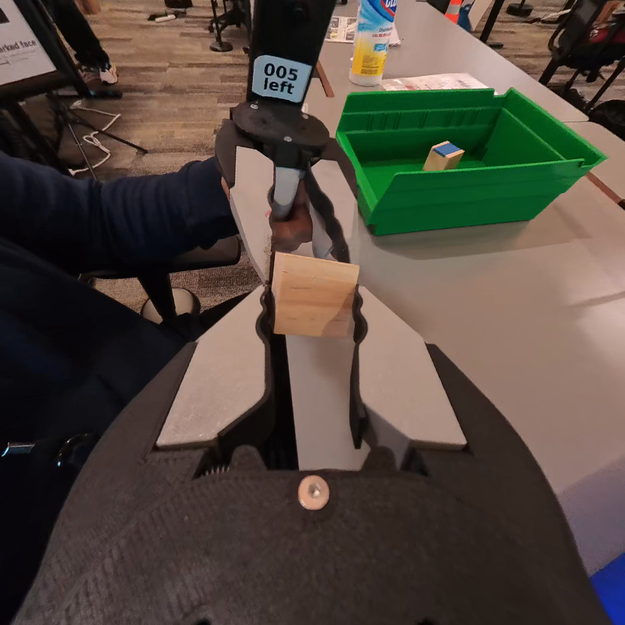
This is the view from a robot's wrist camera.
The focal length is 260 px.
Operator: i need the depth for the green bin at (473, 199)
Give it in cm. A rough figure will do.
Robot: 35 cm
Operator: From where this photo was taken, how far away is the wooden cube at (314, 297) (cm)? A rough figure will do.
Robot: 13 cm
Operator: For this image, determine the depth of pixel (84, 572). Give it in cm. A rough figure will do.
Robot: 4 cm
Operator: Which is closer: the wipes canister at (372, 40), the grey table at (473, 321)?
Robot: the grey table
